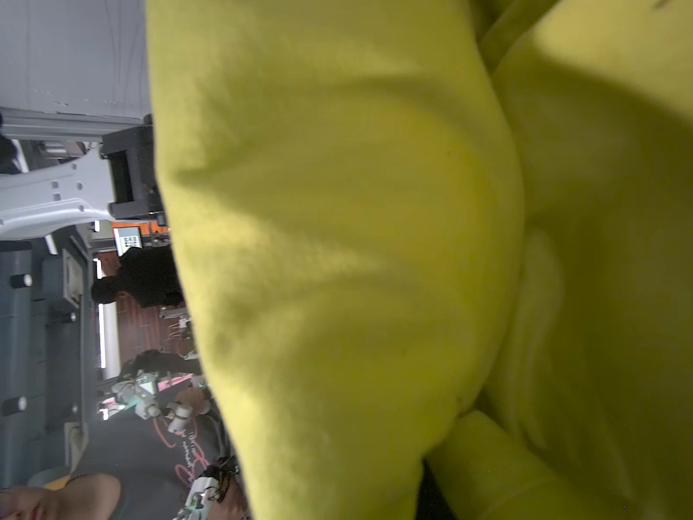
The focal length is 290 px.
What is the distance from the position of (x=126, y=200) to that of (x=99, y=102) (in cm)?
49.9

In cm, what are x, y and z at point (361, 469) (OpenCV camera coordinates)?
(0.3, 4.2, 6.3)

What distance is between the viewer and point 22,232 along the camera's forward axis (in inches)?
11.20

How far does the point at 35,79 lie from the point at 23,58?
42mm

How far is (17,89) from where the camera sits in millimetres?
478

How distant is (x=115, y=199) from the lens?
219 millimetres

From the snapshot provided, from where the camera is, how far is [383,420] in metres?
0.07

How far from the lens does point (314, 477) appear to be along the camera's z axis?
63 mm

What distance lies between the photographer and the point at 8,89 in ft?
1.55

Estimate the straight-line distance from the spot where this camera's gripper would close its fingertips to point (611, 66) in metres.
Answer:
0.11

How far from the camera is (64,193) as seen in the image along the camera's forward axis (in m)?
0.24

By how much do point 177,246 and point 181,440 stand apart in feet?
3.97

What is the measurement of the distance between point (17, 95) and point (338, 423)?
2.450 ft

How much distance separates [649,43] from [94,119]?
78.9 centimetres

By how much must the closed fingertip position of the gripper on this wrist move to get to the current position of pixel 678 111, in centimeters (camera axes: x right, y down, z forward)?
(6.0, -7.5, -4.3)

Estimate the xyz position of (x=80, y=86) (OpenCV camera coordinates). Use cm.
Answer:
(-45.7, -27.8, 50.1)

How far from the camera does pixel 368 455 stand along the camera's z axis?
6.4 centimetres

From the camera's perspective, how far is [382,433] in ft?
0.22

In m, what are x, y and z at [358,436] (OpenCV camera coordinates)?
(0.003, 0.036, 0.064)

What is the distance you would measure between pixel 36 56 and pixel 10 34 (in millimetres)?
39
